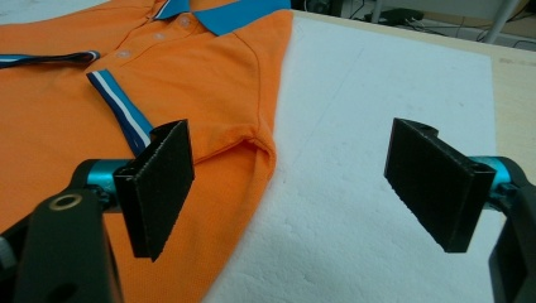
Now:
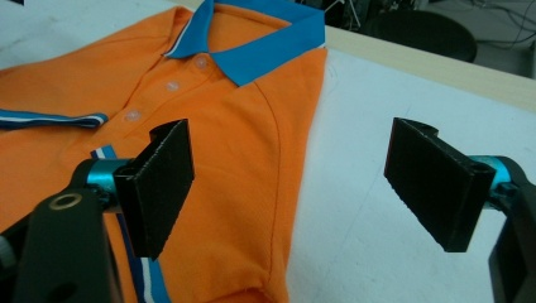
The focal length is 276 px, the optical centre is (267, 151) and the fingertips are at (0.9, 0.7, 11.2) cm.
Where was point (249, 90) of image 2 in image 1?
[229, 37]
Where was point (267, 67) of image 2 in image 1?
[243, 22]
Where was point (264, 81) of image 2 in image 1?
[242, 31]
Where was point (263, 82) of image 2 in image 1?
[240, 32]
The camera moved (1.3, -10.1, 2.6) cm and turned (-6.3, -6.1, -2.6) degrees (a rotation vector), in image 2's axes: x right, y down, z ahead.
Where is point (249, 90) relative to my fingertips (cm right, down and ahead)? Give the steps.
Match in image 1: (229, 37)
Lens distortion: small
Corrected for the turn = (229, 37) rotated by (6.3, 6.1, 2.6) degrees = (264, 0)
Disparity in y = 0 - 90 = -90 px
Pixels from centre = 0 - 151 = -151 px
Depth = (focal length * move down - pixels from centre * move ahead) / disparity = (276 * (-10.1) - (-151) * 2.6) / (-90) = (-2787.6 - (-392.6)) / (-90) = -2395 / (-90) = 26.6 cm
Right of the camera = (x - centre x) * depth / focal length = (249 - 267) * 26.6 / 276 = -1.7 cm
Down from the camera = (y - centre y) * depth / focal length = (90 - 151) * 26.6 / 276 = -5.9 cm
From the fingertips = (right, down, depth) - fingertips = (-1.7, -5.9, 26.6) - (0.9, 0.7, 11.2) = (-2.6, -6.6, 15.4) cm
Between the fingers? no
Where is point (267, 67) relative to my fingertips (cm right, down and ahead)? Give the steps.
Match in image 1: (243, 22)
Lens distortion: small
Corrected for the turn = (243, 22) rotated by (6.3, 6.1, 2.6) degrees = (279, -17)
Disparity in y = -17 - 67 = -84 px
Pixels from centre = -17 - 151 = -168 px
Depth = (focal length * move down - pixels from centre * move ahead) / disparity = (276 * (-10.1) - (-168) * 2.6) / (-84) = (-2787.6 - (-436.8)) / (-84) = -2350.8 / (-84) = 28.0 cm
Right of the camera = (x - centre x) * depth / focal length = (267 - 267) * 28.0 / 276 = 0.0 cm
Down from the camera = (y - centre y) * depth / focal length = (67 - 151) * 28.0 / 276 = -8.5 cm
From the fingertips = (right, down, depth) - fingertips = (0.0, -8.5, 28.0) - (0.9, 0.7, 11.2) = (-0.9, -9.2, 16.8) cm
Between the fingers? no
